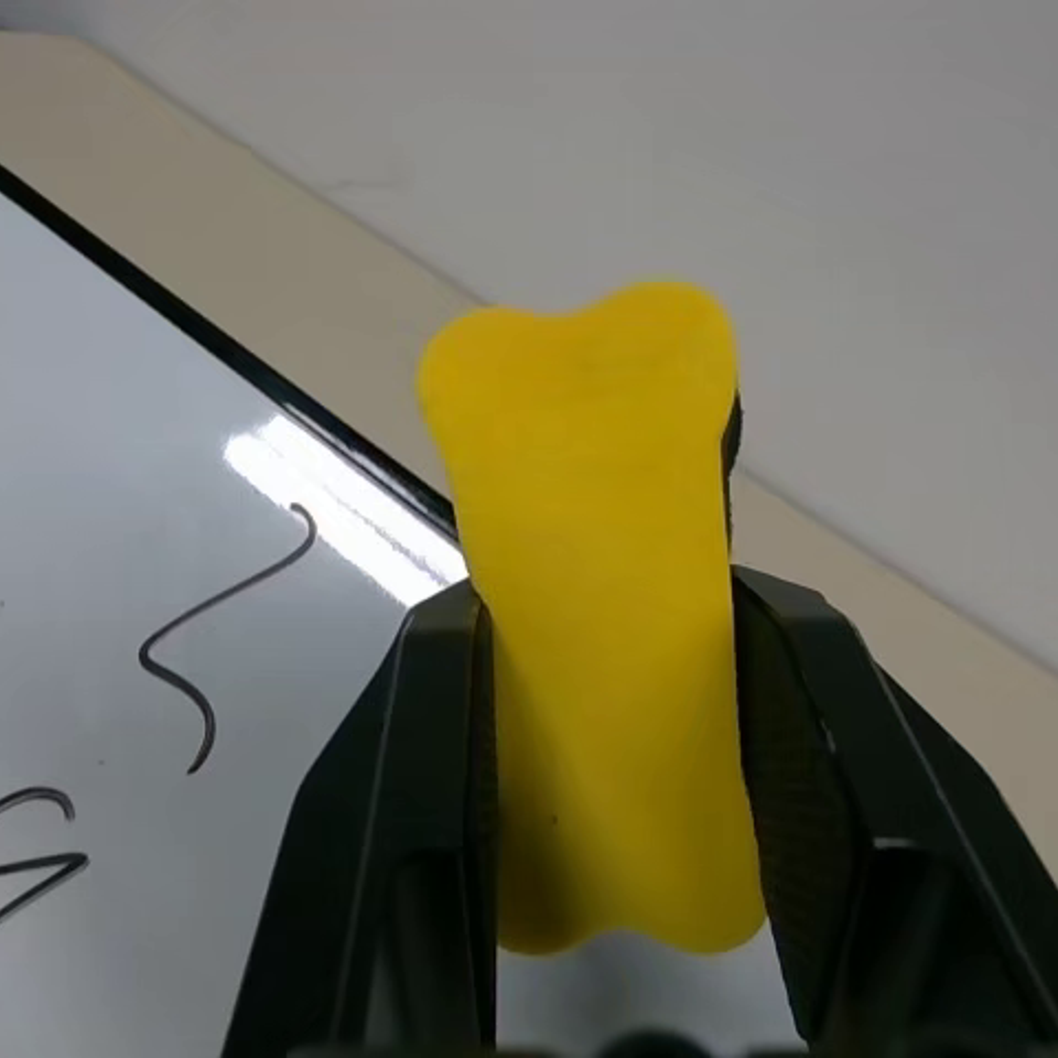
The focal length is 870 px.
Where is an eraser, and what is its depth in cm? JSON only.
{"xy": [600, 640], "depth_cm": 8.8}
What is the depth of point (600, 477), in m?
0.088
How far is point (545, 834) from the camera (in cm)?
8.8
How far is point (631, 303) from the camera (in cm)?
9.7
